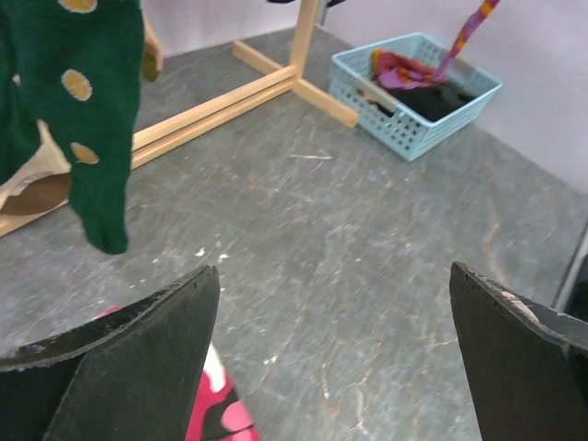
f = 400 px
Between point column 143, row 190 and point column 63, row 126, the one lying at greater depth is point column 143, row 190.
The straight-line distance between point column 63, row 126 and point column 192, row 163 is 11.5 inches.
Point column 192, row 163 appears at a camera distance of 21.1 inches.
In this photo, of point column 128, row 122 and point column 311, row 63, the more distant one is point column 311, row 63.
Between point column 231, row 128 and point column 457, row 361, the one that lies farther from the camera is point column 231, row 128.
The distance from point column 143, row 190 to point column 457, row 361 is 16.1 inches.
